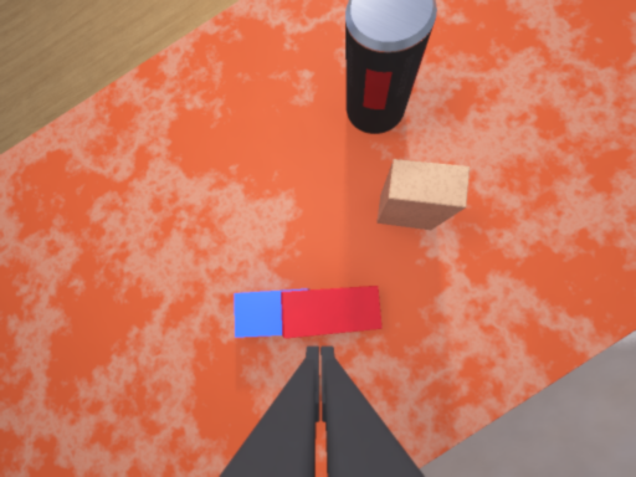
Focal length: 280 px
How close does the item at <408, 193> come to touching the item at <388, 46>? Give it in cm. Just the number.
6.9
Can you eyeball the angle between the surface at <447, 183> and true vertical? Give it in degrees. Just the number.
90
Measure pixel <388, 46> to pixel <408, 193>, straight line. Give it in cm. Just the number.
10.4
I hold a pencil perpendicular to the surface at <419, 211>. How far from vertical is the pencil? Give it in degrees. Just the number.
90
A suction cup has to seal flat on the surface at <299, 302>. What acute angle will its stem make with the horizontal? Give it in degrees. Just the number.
72
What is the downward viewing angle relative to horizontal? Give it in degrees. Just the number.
79
